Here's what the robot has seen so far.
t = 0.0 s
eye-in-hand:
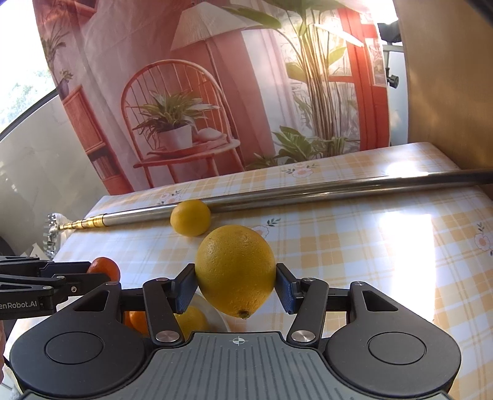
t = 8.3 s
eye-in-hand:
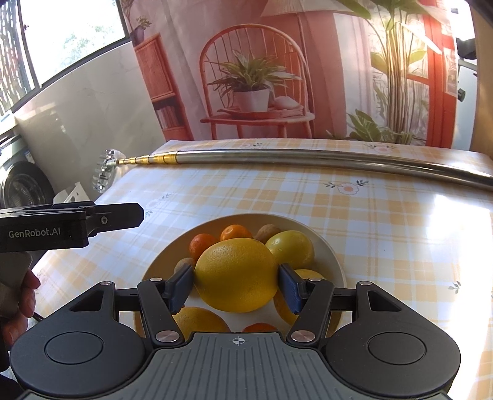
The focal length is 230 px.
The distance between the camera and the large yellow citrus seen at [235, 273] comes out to 0.116 m.
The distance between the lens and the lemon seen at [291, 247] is 0.194 m.
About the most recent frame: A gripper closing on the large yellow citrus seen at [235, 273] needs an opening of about 0.045 m.
